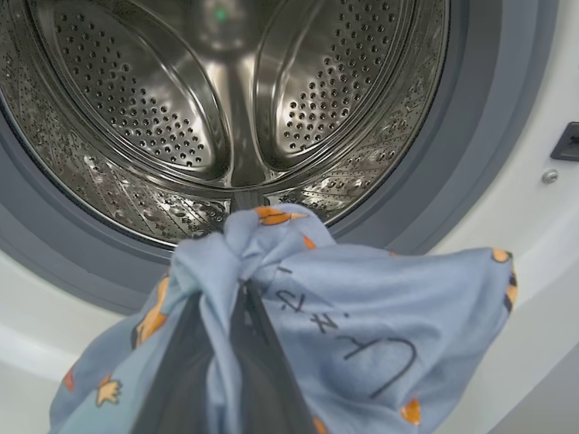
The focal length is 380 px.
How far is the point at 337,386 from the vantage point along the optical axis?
102 millimetres

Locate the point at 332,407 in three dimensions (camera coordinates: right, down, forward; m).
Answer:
(0.011, 0.050, 0.101)

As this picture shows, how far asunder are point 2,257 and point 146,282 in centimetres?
9.4

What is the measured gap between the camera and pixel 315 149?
56.4cm

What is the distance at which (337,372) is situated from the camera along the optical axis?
102 mm

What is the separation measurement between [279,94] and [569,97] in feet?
1.161

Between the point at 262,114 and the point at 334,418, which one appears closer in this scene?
the point at 334,418

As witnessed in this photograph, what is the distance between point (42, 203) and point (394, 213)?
231mm

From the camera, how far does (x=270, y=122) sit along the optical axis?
21.01 inches

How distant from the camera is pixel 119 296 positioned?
0.255 meters

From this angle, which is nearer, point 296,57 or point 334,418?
point 334,418

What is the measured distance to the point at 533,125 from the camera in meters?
0.217

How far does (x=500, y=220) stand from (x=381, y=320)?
186 mm

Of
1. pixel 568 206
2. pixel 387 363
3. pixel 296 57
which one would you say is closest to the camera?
pixel 387 363

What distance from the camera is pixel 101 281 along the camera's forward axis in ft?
0.808

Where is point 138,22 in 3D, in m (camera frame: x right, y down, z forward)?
(-0.177, -0.231, 0.435)

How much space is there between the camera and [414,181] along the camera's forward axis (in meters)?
0.250

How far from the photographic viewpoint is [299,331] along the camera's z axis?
0.100 m

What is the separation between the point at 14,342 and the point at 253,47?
399 mm

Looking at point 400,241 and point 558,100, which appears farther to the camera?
point 400,241

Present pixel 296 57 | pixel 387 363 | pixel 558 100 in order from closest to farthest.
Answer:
pixel 387 363 < pixel 558 100 < pixel 296 57

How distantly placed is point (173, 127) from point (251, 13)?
179mm

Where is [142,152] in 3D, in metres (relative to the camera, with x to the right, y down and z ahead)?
(-0.210, -0.092, 0.530)
